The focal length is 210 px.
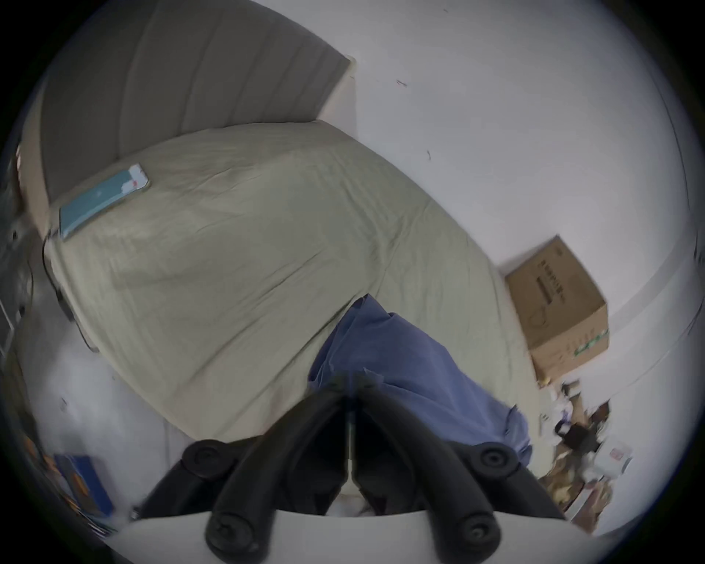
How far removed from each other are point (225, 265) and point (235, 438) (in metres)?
0.189

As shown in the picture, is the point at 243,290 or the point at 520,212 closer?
the point at 243,290

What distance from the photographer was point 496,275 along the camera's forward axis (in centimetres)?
102.0

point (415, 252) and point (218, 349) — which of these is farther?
point (415, 252)

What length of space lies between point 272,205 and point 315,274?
0.148 metres

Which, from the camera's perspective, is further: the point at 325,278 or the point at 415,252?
the point at 415,252

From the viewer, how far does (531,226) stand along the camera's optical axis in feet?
2.975

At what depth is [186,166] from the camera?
257 mm

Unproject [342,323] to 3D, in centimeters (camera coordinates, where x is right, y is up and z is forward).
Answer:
(-1.3, -5.3, 26.9)

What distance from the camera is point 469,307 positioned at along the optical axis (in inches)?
20.68

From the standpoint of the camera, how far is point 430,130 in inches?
31.56

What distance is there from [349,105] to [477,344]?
116.1 cm

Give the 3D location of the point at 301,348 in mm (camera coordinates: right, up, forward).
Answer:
(-57, -73, 221)

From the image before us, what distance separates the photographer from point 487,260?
104.5 centimetres

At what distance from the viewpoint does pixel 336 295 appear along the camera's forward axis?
0.291 meters

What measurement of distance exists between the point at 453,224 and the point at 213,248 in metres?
1.045

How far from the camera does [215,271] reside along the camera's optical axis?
20.9 centimetres

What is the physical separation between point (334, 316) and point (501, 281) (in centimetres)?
118.5

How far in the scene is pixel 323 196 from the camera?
16.47 inches

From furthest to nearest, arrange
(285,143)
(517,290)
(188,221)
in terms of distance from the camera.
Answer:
(517,290)
(285,143)
(188,221)

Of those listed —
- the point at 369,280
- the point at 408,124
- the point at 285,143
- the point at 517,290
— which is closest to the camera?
the point at 369,280

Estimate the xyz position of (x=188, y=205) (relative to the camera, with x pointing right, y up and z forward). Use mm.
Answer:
(-237, 112, 227)

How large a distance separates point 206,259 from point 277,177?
0.814 feet
